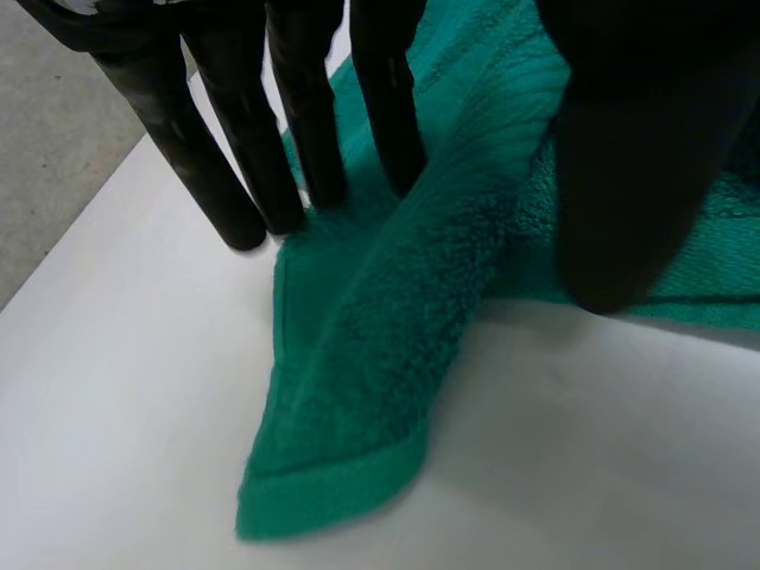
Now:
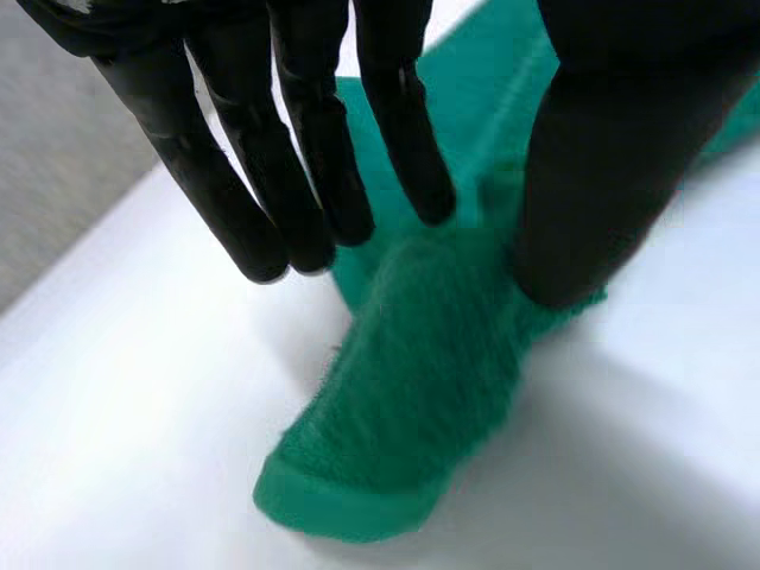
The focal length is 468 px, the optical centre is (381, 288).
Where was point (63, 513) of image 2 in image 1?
out of view
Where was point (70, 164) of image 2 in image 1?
out of view
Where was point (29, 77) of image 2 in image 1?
out of view
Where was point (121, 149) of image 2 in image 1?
[1, 234]
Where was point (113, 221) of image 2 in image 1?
[3, 326]
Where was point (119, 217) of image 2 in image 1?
[10, 320]
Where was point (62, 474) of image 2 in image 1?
out of view
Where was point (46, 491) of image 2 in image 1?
out of view
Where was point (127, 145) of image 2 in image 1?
[9, 229]
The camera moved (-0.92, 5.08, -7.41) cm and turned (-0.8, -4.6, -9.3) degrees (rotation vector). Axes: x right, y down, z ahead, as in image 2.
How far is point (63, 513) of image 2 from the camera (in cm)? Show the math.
In image 1: out of view, so can't triangulate
Depth ≈ 25.9 cm
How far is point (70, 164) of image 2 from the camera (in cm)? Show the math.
In image 1: out of view, so can't triangulate
Depth ≈ 52.4 cm
